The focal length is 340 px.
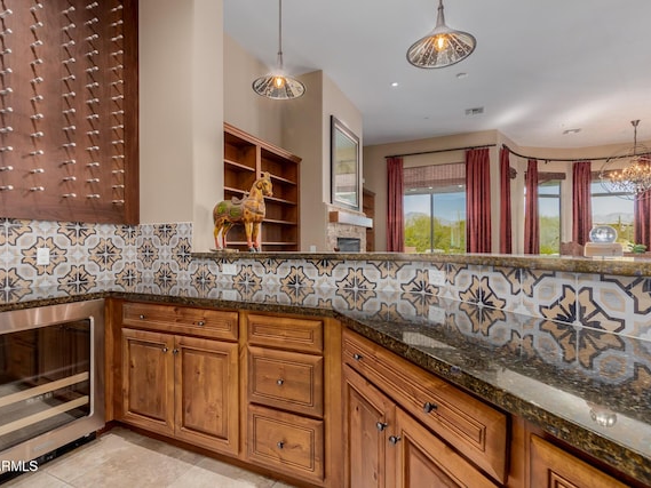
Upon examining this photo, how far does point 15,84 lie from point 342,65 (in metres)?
3.31

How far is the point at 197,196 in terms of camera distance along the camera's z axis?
93.4 inches

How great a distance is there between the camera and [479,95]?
5.04m

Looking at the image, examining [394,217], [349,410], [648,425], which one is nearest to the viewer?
[648,425]

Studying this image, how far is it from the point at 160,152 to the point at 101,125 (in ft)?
1.38

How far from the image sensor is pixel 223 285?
2.15 m

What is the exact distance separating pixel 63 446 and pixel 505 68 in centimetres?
552

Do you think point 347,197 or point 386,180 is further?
point 386,180

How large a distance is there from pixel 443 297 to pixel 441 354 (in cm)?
81

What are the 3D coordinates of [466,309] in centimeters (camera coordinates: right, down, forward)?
(58, 27, 139)

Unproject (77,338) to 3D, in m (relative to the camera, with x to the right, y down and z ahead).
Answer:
(-1.37, 0.52, 1.86)

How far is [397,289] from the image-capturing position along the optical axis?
5.83 ft

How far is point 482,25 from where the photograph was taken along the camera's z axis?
3.46m

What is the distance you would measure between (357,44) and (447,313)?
3481mm

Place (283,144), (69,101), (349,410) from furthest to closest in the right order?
(283,144) > (69,101) > (349,410)

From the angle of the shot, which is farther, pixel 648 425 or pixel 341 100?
pixel 341 100

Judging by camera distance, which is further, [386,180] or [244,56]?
[386,180]

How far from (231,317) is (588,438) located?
144 centimetres

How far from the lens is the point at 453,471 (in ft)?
2.62

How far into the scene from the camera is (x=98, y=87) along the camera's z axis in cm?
235

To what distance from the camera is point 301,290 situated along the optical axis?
1882 mm

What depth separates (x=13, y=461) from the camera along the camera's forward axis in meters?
1.58

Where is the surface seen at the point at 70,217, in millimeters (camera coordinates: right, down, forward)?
(-1656, -170, 2185)
